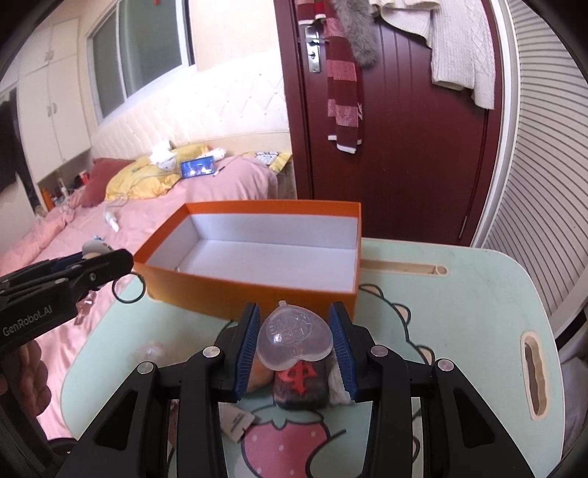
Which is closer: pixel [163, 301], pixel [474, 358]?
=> pixel [474, 358]
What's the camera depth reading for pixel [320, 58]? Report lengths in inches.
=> 22.3
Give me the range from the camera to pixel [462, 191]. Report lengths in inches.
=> 26.6
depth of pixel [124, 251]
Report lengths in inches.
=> 5.0
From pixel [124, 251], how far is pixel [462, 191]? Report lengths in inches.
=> 38.2
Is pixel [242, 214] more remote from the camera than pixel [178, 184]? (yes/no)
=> no
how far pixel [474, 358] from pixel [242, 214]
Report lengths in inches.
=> 12.5
